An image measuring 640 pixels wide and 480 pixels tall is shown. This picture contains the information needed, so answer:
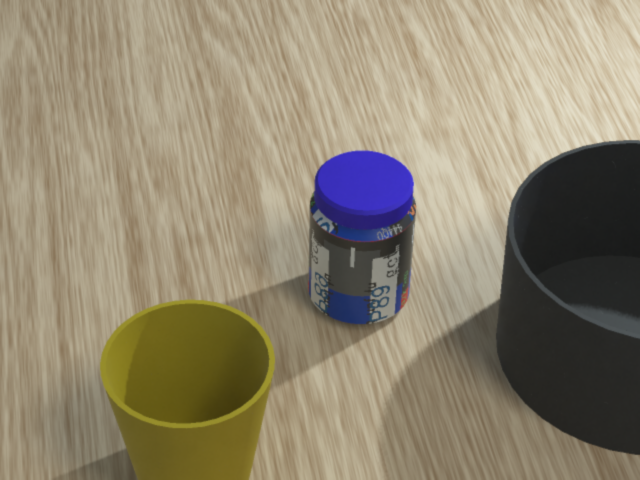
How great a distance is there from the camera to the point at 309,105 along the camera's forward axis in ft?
3.55

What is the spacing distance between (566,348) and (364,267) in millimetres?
133

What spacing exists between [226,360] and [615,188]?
10.83 inches

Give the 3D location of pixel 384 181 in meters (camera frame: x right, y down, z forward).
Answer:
(0.038, -0.034, 0.875)

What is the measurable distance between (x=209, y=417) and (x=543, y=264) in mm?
242

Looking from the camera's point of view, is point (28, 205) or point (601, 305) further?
point (28, 205)

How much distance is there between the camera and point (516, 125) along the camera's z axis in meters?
1.07

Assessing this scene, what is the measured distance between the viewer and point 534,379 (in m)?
0.86

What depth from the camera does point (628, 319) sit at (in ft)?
3.03

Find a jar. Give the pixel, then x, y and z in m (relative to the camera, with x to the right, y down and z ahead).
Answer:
(361,237), at (0.024, -0.001, 0.867)

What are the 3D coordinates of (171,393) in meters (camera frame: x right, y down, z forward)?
(-0.083, 0.086, 0.838)

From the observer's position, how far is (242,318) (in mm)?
801

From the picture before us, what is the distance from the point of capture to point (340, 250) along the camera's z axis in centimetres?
87.5

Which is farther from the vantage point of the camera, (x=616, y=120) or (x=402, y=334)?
(x=616, y=120)

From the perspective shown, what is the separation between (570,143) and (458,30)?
6.06 inches

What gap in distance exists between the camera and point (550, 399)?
33.55 inches

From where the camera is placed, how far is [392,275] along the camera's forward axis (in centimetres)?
89.3

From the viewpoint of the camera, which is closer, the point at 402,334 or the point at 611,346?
the point at 611,346
